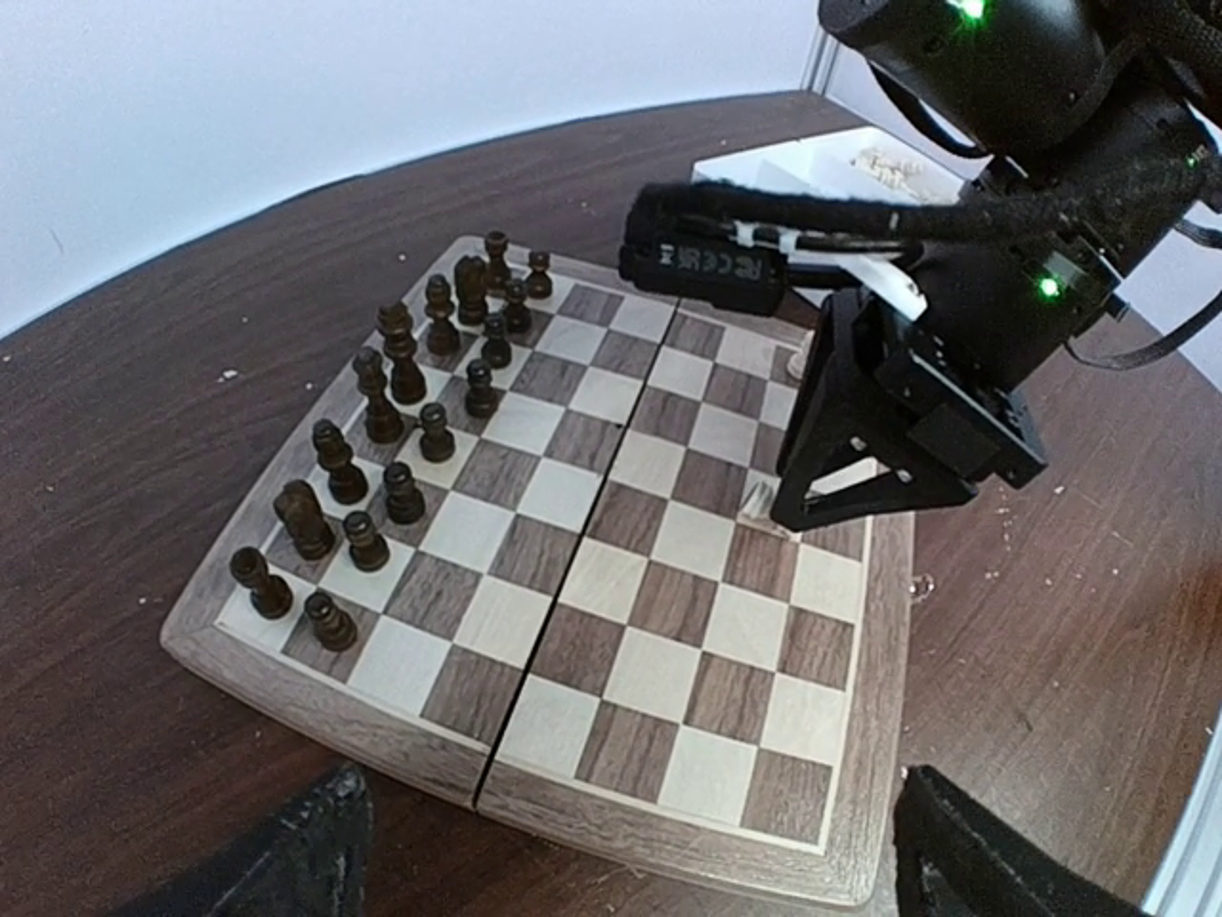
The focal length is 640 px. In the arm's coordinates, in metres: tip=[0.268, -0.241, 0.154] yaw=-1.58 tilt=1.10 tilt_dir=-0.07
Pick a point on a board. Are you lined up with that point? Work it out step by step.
Board: at (596, 650)
Where the gripper would land if it went straight down: (590, 866)
Offset right in the picture ≈ -0.002 m
Offset up in the picture ≈ 0.076 m
Picture right, in the arm's axes = (cos(yaw), sin(yaw)) = (cos(-1.58), sin(-1.58)) = (-0.009, -1.000)
Picture up, in the arm's axes = (-sin(yaw), cos(yaw)) = (1.000, -0.009)
Move = offset right × picture right + offset up × picture up = -0.002 × (-0.009, -1.000) + 0.076 × (1.000, -0.009) = (0.076, 0.001) m
New position = tip + move = (0.268, -0.241) + (0.076, 0.001) = (0.344, -0.240) m
Length of the move = √(0.076² + 0.001²) = 0.076 m
Lined up (within 0.02 m)? 0.076 ≥ 0.02, so no
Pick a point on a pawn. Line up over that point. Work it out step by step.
Pawn: at (249, 564)
Where the gripper would land if it went straight down: (590, 866)
Offset right in the picture ≈ -0.129 m
Offset up in the picture ≈ 0.083 m
Picture right, in the arm's axes = (cos(yaw), sin(yaw)) = (cos(-1.58), sin(-1.58)) = (-0.009, -1.000)
Picture up, in the arm's axes = (-sin(yaw), cos(yaw)) = (1.000, -0.009)
Move = offset right × picture right + offset up × picture up = -0.129 × (-0.009, -1.000) + 0.083 × (1.000, -0.009) = (0.084, 0.128) m
New position = tip + move = (0.268, -0.241) + (0.084, 0.128) = (0.352, -0.113) m
Length of the move = √(0.084² + 0.128²) = 0.153 m
Lined up already (within 0.02 m)? 0.153 ≥ 0.02, so no
